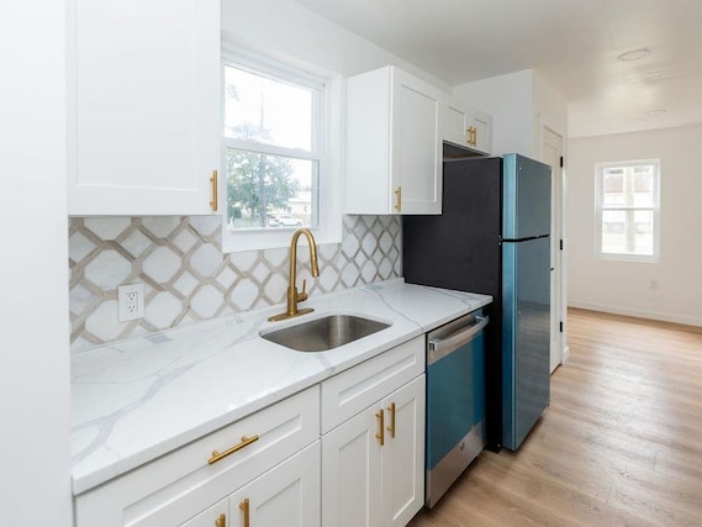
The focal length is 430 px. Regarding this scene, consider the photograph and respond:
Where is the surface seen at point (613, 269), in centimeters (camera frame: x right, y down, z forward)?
(344, 8, 550)

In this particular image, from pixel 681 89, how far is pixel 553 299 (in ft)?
6.44

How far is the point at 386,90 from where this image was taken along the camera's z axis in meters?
2.06

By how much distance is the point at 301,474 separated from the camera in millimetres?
1221

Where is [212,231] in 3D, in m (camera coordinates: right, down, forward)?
(-0.55, -0.13, 1.72)

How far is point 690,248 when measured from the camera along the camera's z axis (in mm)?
4913

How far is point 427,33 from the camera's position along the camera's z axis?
236 centimetres

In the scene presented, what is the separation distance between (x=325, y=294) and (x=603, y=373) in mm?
2705

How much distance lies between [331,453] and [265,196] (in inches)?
47.2

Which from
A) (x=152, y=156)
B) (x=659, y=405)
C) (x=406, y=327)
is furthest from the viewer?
(x=659, y=405)

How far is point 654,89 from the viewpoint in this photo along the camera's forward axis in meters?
3.38

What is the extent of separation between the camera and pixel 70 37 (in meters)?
1.02

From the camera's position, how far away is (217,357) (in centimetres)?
139

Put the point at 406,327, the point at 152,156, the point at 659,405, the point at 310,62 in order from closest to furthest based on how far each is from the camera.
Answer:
the point at 152,156
the point at 406,327
the point at 310,62
the point at 659,405

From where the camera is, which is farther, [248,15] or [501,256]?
[501,256]

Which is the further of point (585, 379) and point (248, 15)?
point (585, 379)

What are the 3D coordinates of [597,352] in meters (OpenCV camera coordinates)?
(2.38, 0.86, 4.06)

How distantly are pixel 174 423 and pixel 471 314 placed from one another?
5.12ft

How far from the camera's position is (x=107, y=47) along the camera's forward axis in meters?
1.09

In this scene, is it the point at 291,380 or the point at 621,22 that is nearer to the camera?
the point at 291,380

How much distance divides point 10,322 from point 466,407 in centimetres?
189

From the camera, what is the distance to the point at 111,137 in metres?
1.10

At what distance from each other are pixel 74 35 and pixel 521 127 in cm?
272
